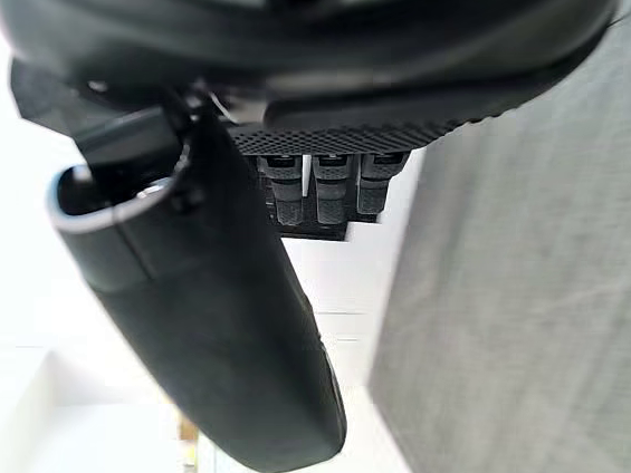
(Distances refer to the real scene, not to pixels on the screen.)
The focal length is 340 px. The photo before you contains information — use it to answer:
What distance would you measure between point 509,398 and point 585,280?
0.39 m

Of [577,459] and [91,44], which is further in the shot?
[577,459]

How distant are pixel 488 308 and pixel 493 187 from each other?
1.216 ft

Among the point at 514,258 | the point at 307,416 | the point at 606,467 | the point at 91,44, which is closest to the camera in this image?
the point at 91,44

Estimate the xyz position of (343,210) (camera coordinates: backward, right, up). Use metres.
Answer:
(-0.178, 0.014, 0.014)

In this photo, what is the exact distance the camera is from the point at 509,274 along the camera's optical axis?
976 millimetres

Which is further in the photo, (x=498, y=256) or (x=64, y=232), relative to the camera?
(x=498, y=256)

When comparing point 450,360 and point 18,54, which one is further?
point 450,360

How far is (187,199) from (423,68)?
0.04 metres

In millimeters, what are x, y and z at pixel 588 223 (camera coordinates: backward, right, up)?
(-802, 635, 29)

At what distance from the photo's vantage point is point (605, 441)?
712 millimetres

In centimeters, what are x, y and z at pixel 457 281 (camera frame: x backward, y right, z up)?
(-115.5, 47.9, -15.5)

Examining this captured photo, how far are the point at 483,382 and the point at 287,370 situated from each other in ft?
3.83

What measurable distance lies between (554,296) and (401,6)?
1020mm

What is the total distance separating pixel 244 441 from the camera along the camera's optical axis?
67mm

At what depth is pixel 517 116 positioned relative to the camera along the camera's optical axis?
1.01 metres

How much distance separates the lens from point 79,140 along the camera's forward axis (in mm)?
50

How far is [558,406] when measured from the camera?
817mm

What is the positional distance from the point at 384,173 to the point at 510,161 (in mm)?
1050

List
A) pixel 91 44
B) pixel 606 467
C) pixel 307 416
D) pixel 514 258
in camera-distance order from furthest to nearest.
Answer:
pixel 514 258
pixel 606 467
pixel 307 416
pixel 91 44

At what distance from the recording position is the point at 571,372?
79.9cm

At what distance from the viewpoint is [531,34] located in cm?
4.7

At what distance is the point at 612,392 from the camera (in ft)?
2.35
